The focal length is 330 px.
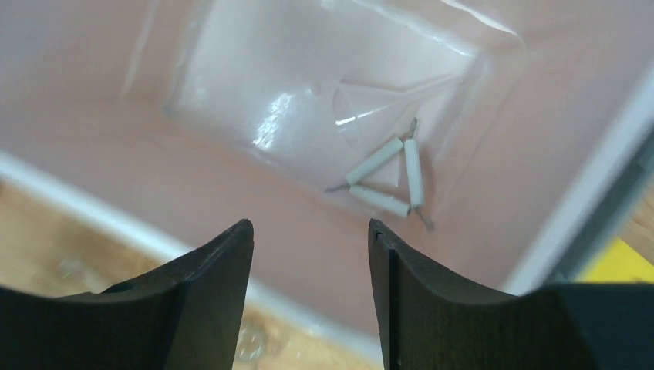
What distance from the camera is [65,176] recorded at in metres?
0.165

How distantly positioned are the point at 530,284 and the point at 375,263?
0.077m

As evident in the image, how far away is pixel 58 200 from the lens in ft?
0.519

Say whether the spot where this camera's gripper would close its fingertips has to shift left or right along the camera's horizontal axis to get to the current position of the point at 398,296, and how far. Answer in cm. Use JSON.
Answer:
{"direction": "right", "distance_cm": 2.6}

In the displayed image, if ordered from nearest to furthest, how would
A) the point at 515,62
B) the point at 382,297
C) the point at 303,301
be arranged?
the point at 382,297 < the point at 303,301 < the point at 515,62

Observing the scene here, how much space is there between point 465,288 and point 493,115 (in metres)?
0.189

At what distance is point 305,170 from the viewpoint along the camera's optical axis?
0.953 ft

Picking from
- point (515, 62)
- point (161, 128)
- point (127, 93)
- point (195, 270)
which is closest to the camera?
point (195, 270)

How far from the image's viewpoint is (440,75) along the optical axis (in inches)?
10.45

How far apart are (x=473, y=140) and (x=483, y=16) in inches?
3.30

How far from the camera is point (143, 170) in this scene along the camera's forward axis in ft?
0.666

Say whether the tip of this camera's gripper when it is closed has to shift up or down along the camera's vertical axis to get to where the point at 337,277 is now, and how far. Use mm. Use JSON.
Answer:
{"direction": "down", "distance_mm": 35}

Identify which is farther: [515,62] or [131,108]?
[131,108]

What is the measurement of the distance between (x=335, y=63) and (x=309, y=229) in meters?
0.138

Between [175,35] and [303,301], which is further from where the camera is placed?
[175,35]

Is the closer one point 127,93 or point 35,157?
point 35,157

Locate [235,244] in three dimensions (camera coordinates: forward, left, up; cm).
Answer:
(11.4, 3.1, -2.1)

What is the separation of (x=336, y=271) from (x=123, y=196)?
0.405 feet

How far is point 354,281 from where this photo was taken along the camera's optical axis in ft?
0.639

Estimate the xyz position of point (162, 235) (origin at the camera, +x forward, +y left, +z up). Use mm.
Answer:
(158, 78, -25)

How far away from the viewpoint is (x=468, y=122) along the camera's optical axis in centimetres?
25.4

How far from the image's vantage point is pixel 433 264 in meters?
0.093

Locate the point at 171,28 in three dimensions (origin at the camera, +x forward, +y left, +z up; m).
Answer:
(0.265, 0.123, 0.124)

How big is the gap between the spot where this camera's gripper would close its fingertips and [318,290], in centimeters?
4.4

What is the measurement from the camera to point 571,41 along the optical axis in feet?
0.562

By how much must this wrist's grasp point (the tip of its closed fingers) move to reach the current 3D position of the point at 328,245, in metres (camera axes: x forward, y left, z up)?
(0.072, -0.009, -0.022)

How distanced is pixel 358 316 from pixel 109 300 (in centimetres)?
13.4
